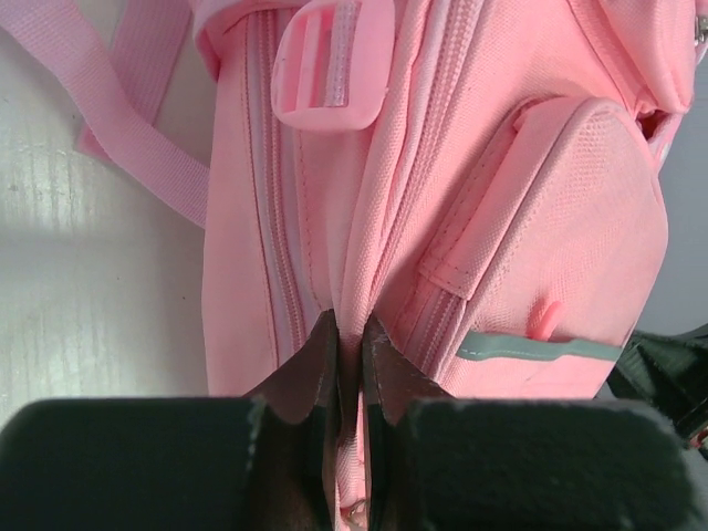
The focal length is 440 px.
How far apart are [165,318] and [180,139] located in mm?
90

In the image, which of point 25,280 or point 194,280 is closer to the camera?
point 25,280

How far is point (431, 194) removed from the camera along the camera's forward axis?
132 millimetres

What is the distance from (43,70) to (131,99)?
3.2 cm

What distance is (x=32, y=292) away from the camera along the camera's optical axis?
0.592 feet

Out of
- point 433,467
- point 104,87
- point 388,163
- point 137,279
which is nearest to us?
point 433,467

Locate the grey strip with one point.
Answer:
(542, 350)

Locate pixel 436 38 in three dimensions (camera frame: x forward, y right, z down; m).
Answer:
(0.114, 0.022, -0.065)

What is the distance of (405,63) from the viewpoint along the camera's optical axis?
11.4cm

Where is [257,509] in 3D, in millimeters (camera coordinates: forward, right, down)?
(39, -9, 21)

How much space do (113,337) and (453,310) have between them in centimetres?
16.4

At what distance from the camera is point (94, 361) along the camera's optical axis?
204 mm

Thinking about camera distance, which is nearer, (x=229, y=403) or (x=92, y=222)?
(x=229, y=403)

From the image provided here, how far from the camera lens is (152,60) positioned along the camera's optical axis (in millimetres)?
191

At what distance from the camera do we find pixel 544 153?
0.464ft

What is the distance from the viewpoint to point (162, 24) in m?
0.189

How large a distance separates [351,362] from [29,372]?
15.9 centimetres

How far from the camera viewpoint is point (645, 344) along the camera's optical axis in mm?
302
